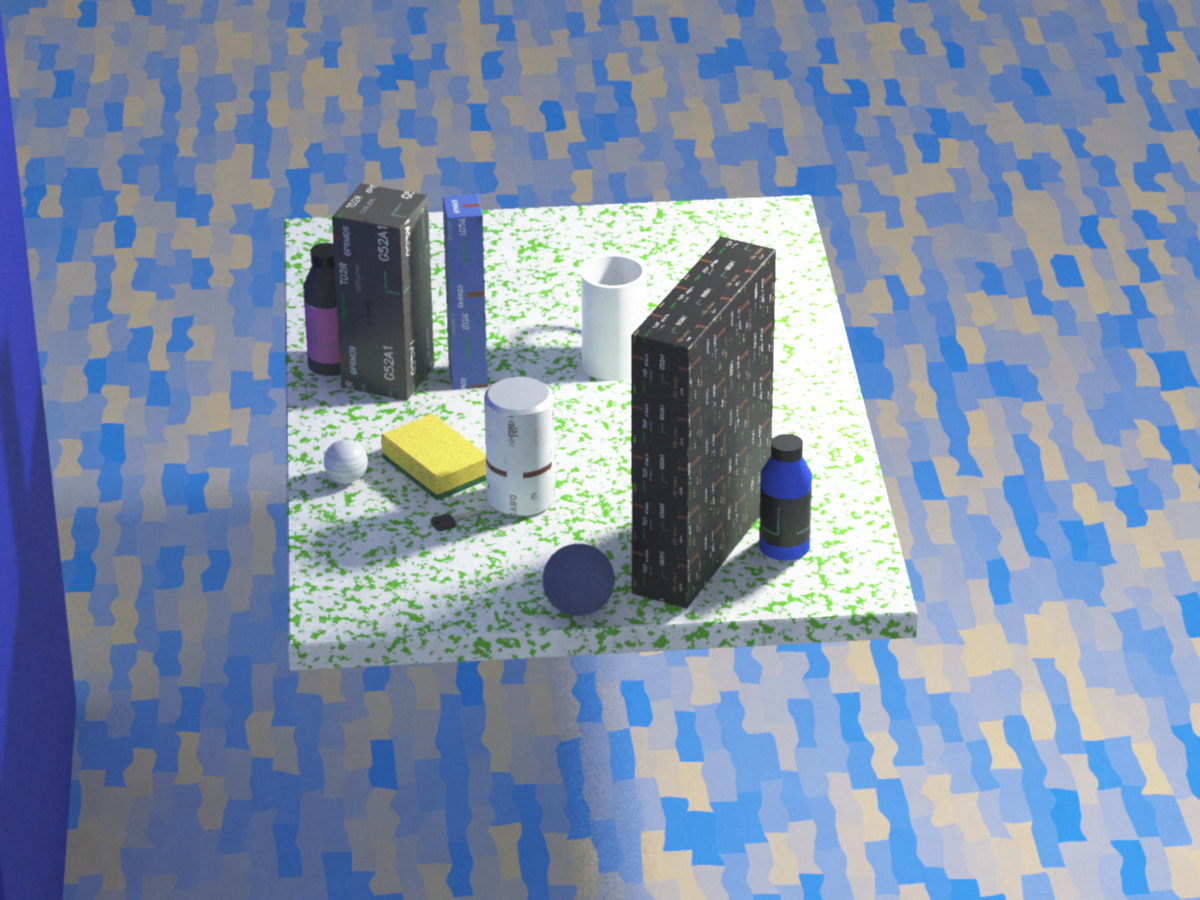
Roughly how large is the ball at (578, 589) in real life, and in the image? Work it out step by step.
Physical size ≈ 6.6 cm
Edge pixels: (578, 543), (578, 615)
Size in pixels = 615 − 543 = 72 px
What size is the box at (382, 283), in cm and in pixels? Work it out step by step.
Physical size ≈ 21.4 cm
Edge pixels: (379, 187), (387, 396)
Size in pixels = √((387 − 379)² + (396 − 187)²) = 209 px
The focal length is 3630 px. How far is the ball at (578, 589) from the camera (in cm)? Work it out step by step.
Depth = focal length × physical size / size in pixels = 3630 × 6.6 / 72 = 332.8 cm
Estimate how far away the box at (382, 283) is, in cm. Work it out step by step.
Depth = focal length × physical size / size in pixels = 3630 × 21.4 / 209 = 371.7 cm
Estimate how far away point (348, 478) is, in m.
3.511
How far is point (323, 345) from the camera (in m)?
3.674
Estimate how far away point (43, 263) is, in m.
5.175
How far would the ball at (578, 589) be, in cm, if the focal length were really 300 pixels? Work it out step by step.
Depth = focal length × physical size / size in pixels = 300 × 6.6 / 72 = 27.5 cm
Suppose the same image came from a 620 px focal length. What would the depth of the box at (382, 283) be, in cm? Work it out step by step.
Depth = focal length × physical size / size in pixels = 620 × 21.4 / 209 = 63.5 cm
